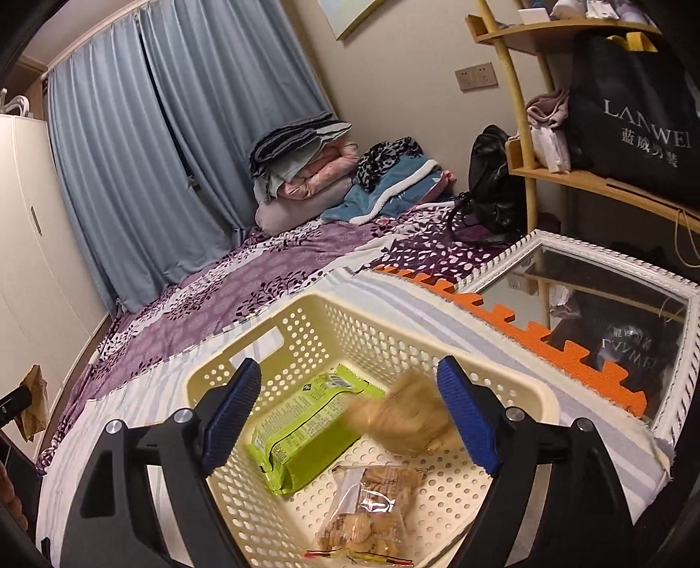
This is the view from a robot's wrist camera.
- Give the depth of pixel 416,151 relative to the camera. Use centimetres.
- In camera coordinates, pixel 416,151 has a depth of 111 cm.
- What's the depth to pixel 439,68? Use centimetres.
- Pixel 439,68 has a depth from the camera of 71 cm.
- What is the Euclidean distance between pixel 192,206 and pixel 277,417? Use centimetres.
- A straight line from pixel 192,206 to pixel 277,417 would be 143 cm long.
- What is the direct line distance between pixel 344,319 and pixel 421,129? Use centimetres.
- The distance separating pixel 344,319 and pixel 421,129 is roughly 110 cm.
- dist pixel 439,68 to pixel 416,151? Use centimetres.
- The Euclidean distance from pixel 439,68 to pixel 416,151 measures 44 cm.
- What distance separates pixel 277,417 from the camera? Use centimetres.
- The estimated depth of pixel 277,417 from the camera is 24 cm.
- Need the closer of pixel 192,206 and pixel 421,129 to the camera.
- Between pixel 192,206 and pixel 421,129, the one that comes first in depth is pixel 421,129.
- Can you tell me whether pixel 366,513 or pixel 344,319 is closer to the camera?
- Of pixel 366,513 and pixel 344,319, nearest the camera position is pixel 366,513.
